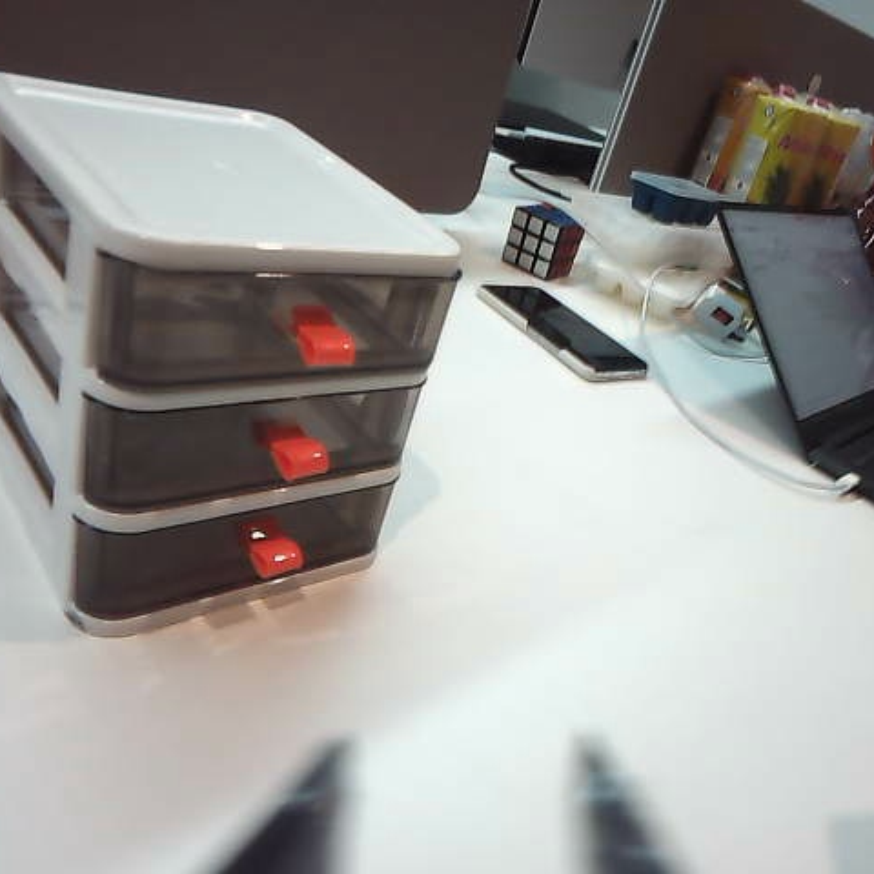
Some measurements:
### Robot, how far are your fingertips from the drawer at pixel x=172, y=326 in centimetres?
20.9 centimetres

